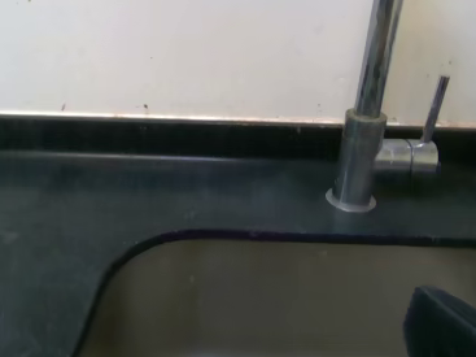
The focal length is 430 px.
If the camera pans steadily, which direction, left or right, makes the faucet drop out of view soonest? left
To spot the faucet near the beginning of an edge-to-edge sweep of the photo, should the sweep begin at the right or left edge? right
